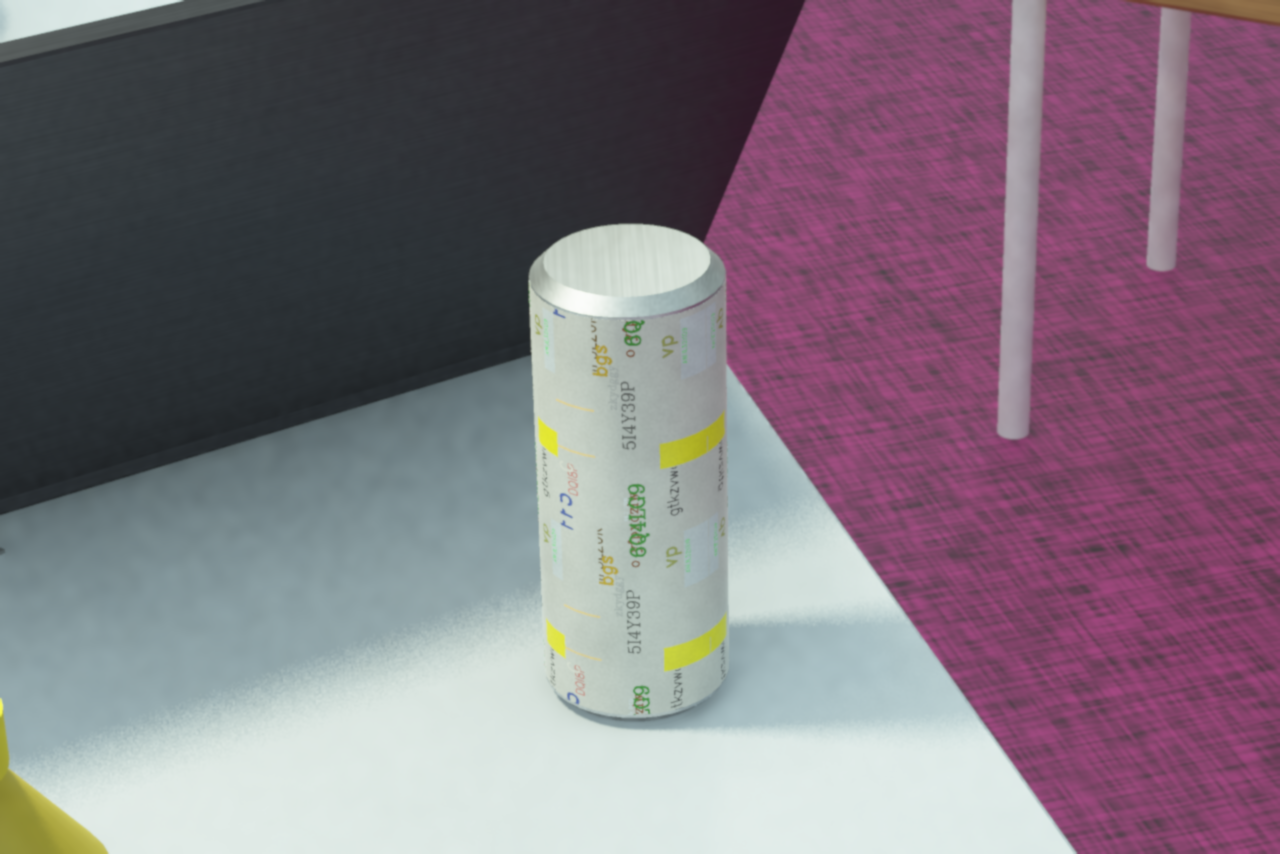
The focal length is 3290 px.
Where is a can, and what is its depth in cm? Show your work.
Pixel: (632, 469)
Opposite edges: (626, 224), (632, 721)
Size in the image = √((632 - 626)² + (721 - 224)²) = 497 px
True size ≈ 14.0 cm
Depth = focal length × true size / size in the image = 3290 × 14.0 / 497 = 92.7 cm
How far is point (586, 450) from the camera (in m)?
0.89
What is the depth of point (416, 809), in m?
0.90
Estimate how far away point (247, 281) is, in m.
1.00
